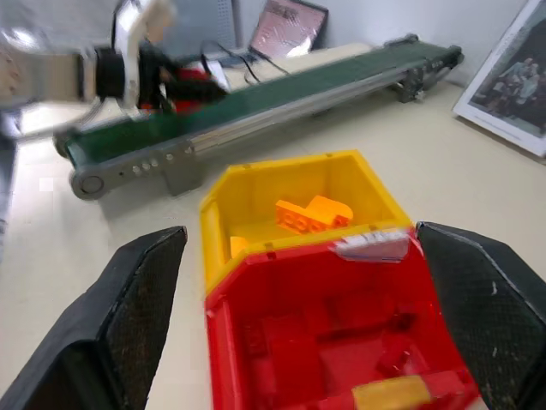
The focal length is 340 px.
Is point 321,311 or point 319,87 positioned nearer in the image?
point 321,311

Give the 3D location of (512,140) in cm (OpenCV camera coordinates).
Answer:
(36.8, -10.0, 51.8)

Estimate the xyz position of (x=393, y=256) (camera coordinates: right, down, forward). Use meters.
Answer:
(0.095, 0.041, 0.266)

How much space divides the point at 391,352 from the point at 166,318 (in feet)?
0.716

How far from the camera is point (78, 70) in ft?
1.034

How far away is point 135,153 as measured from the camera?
0.367m

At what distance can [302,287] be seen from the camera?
0.271m

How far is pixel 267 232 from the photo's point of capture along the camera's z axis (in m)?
0.377

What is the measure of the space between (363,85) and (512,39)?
0.782 ft

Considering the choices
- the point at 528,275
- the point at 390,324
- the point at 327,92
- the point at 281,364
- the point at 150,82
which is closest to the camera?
the point at 528,275

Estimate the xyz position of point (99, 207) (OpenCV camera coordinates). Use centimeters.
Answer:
(-21.7, 0.3, 41.5)

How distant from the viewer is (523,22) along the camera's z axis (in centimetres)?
52.0

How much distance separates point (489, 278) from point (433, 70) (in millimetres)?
675

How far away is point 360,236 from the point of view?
0.841 ft

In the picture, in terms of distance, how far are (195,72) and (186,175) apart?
12.2cm

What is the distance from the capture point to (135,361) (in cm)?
6.6

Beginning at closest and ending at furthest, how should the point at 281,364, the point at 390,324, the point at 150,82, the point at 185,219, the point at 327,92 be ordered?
1. the point at 281,364
2. the point at 390,324
3. the point at 150,82
4. the point at 185,219
5. the point at 327,92

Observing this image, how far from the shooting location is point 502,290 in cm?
6.6

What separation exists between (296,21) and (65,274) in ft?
3.954

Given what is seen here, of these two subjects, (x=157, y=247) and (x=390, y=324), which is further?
(x=390, y=324)

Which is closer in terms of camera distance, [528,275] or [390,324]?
[528,275]

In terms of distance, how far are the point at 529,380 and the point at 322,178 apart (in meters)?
0.310

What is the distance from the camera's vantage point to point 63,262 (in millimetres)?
353
